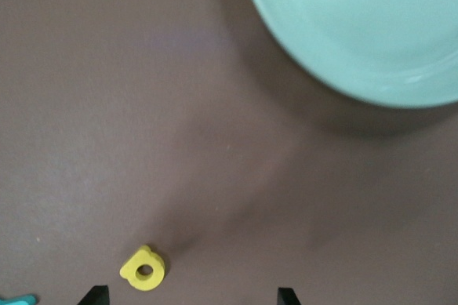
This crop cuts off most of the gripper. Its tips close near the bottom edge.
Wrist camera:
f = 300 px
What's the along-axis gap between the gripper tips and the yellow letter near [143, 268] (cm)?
3.9 cm
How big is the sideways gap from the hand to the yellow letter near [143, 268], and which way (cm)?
3.7 cm to the left
